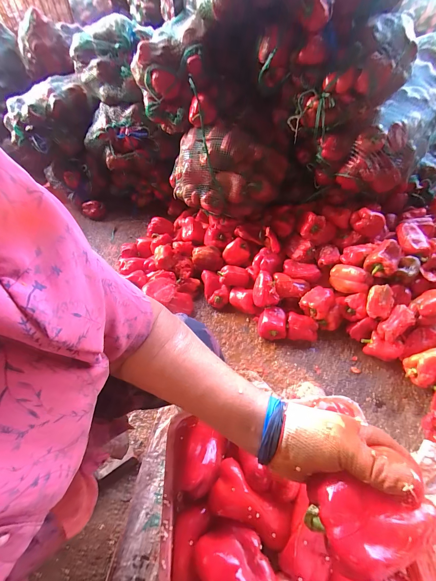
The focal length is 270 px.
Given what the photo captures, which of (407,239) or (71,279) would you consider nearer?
(71,279)

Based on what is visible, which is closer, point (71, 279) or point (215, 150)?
point (71, 279)

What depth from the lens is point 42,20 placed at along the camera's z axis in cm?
120.8

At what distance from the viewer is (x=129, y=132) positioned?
1094 mm

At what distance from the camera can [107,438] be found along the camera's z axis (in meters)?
0.47

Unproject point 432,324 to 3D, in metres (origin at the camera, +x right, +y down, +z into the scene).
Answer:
(0.632, 0.101, 0.796)

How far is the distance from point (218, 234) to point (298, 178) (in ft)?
1.20

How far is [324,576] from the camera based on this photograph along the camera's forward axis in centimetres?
36.0

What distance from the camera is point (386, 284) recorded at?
0.83 m

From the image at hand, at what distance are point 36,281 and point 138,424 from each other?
71.4cm

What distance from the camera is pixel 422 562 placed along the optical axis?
369 mm

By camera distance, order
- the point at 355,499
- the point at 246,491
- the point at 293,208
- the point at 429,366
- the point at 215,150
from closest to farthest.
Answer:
1. the point at 355,499
2. the point at 246,491
3. the point at 429,366
4. the point at 215,150
5. the point at 293,208

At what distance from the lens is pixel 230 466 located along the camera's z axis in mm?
419

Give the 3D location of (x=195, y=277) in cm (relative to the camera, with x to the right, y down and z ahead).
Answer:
(-8.7, -5.2, 104.2)

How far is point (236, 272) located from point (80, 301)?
78.0cm

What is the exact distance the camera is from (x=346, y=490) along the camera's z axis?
247 mm

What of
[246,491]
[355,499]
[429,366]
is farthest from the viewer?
[429,366]

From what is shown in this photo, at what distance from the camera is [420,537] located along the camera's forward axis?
0.22m

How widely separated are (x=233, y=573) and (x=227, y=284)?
0.73m

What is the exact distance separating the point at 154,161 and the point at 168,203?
0.20 m

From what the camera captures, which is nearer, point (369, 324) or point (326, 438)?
point (326, 438)

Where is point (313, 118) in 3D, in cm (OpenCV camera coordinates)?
(30.7, -55.4, 86.8)

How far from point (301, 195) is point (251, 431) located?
3.098 feet
